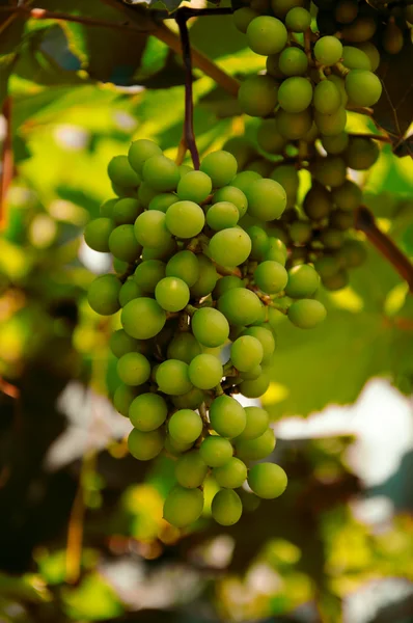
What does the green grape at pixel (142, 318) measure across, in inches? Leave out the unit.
0.6
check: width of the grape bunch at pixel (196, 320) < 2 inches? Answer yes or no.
no
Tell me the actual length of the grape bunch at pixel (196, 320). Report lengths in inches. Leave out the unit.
5.5
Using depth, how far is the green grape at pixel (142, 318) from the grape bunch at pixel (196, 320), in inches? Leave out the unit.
0.8
